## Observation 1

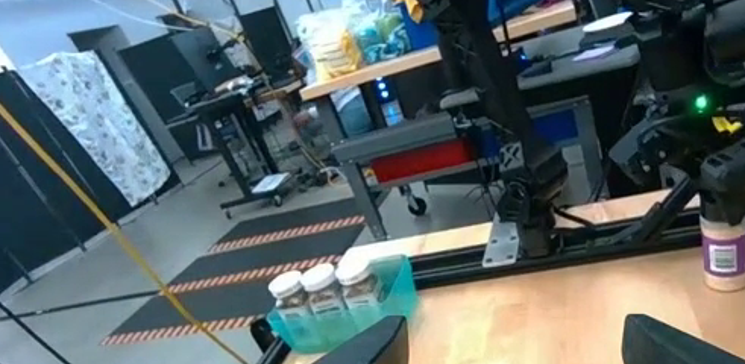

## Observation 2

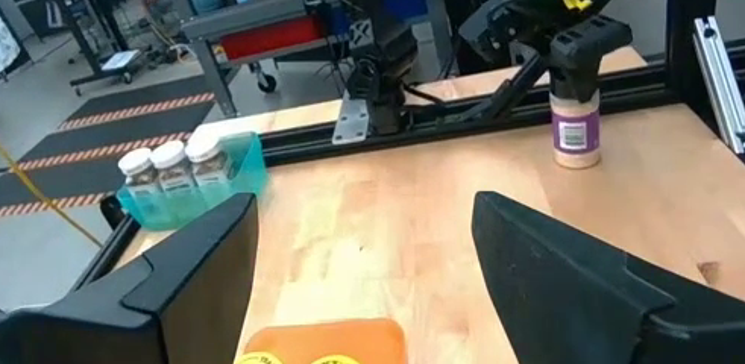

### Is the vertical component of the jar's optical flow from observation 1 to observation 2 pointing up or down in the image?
Up.

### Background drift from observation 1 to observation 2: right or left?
Left.

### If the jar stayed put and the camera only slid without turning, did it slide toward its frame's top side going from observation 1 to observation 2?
No.

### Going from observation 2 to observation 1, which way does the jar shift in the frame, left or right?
Right.

